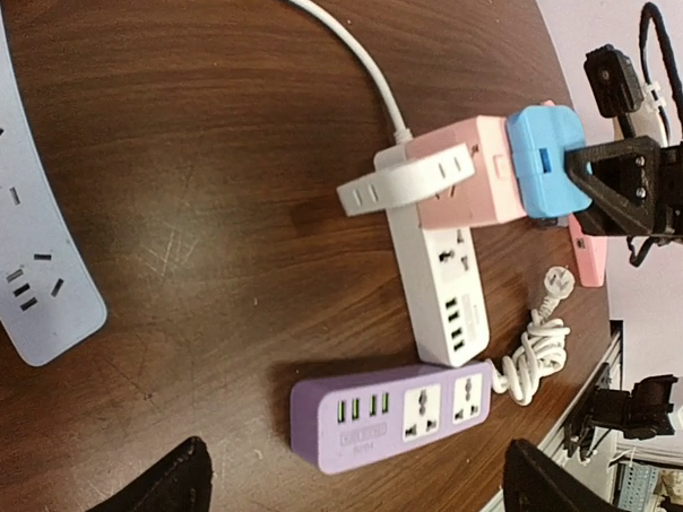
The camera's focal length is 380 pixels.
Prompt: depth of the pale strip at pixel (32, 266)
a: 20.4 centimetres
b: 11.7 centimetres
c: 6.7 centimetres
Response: b

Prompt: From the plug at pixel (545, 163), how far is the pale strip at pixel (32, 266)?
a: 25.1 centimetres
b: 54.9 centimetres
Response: a

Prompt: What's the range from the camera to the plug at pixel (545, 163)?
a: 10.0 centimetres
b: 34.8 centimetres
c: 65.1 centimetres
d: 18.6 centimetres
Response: d

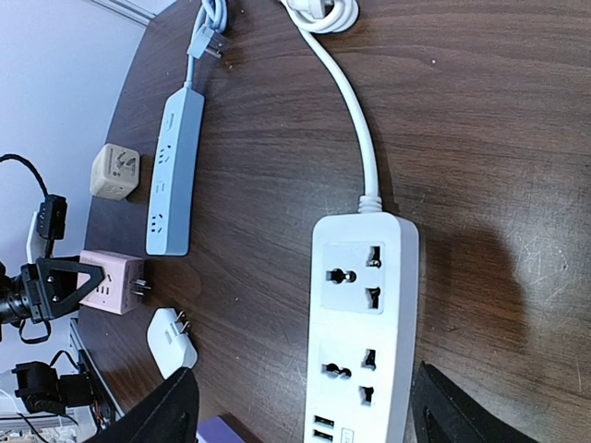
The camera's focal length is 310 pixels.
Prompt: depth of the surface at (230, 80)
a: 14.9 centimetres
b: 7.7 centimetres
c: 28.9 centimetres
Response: c

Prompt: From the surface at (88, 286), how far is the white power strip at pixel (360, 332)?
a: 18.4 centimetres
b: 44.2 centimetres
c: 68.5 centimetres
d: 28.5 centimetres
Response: d

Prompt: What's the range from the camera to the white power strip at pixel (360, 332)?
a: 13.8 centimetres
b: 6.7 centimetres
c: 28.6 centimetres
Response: a

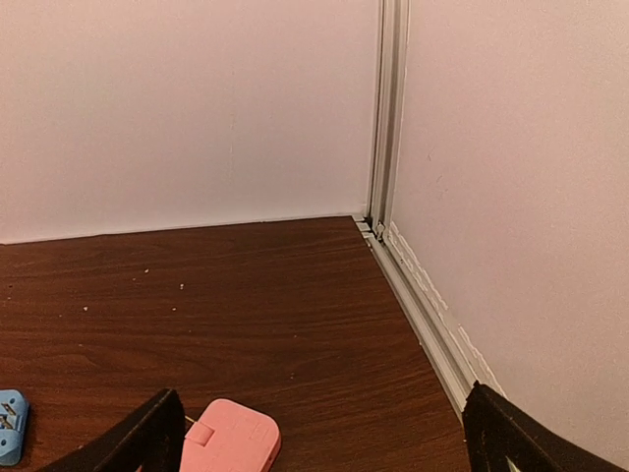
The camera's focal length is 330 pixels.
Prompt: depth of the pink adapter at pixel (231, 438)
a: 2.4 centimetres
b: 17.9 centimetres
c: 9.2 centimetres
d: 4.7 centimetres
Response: b

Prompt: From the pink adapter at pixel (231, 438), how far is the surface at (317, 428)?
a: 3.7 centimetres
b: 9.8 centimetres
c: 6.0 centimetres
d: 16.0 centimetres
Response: c

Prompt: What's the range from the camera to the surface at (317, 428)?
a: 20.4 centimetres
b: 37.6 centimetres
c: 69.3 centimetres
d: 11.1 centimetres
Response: a

